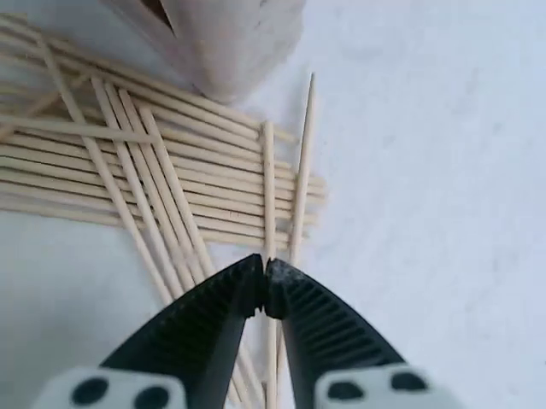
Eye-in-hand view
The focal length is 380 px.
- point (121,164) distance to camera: 20.6 centimeters
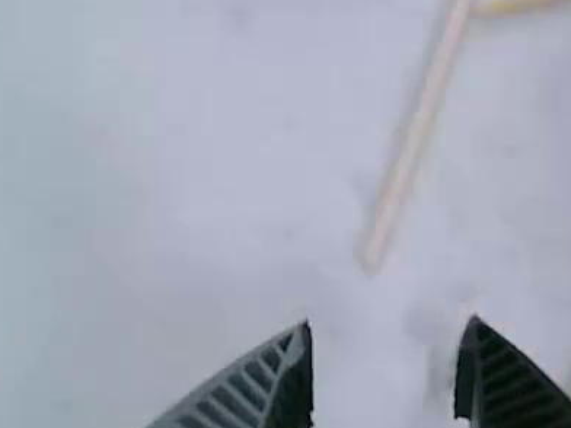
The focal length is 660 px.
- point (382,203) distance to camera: 19.6 centimeters
